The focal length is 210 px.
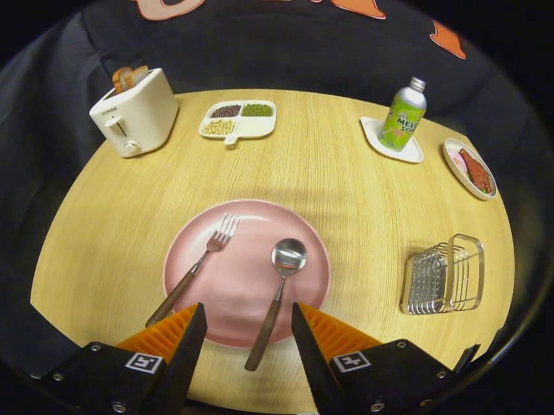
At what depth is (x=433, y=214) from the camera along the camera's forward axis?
12.09 inches

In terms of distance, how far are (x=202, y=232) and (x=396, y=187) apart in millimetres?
337

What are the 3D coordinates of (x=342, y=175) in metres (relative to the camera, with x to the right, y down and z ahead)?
(0.113, -0.063, 0.354)

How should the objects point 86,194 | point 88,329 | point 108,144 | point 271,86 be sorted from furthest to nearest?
point 271,86 > point 108,144 > point 86,194 > point 88,329

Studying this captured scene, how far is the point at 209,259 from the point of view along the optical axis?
0.877ft

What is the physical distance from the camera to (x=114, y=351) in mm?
50

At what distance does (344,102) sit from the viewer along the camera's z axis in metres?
0.521

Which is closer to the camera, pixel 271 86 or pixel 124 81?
pixel 124 81

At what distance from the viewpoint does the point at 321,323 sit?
4.25 inches

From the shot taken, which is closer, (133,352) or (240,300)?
(133,352)

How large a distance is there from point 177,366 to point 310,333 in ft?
0.240

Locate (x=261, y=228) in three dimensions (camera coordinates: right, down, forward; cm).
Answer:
(-2.1, 3.3, 29.2)

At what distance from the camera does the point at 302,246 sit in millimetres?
268

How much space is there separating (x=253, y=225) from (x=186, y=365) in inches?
9.18

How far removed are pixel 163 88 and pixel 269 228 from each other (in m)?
0.424

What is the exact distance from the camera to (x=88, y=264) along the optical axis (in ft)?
0.823

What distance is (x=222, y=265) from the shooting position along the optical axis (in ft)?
0.865

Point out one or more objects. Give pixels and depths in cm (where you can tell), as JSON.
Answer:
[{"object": "white coaster", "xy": [412, 153], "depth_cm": 38.5}, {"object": "pink plate", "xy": [244, 239], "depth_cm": 28.4}, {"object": "green bottle", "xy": [403, 116], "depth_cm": 30.7}, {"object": "wire cutlery holder", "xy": [446, 276]}, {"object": "fork", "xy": [198, 265], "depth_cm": 24.3}, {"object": "toaster", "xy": [137, 112], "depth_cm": 28.8}]
